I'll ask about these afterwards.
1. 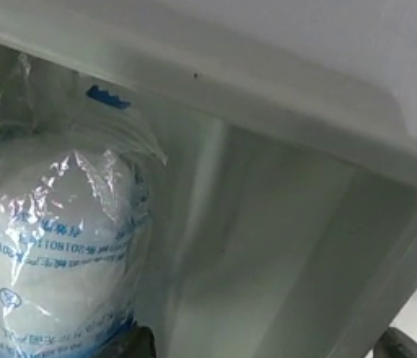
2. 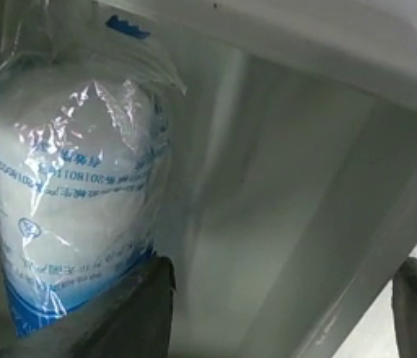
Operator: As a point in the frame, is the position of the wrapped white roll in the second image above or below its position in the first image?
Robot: above
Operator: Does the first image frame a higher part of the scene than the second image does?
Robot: yes
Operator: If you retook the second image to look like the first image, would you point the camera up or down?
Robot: up
